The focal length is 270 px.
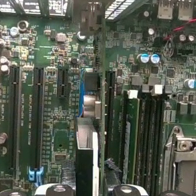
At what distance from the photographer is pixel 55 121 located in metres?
0.23

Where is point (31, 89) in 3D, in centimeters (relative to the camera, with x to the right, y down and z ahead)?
(-5.9, -0.7, 22.9)

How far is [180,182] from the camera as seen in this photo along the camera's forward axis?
0.845 feet

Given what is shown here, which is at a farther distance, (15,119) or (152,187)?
(152,187)

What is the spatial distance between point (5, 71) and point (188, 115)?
17.0cm

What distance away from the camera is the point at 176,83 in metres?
0.25

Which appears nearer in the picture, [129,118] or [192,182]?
[129,118]

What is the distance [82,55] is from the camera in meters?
0.23

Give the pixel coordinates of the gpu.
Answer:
(88, 185)

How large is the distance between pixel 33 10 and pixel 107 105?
10.3 centimetres

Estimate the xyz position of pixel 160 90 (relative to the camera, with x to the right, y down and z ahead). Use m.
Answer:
(0.053, -0.007, 0.228)

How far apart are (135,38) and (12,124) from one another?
13.3cm

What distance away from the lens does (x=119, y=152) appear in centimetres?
24.5

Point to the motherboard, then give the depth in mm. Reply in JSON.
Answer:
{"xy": [44, 117], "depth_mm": 233}

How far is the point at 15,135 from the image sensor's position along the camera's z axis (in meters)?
0.23

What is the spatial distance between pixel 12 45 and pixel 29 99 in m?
0.05

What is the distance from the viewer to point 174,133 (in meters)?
0.23

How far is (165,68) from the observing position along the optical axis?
0.25 m
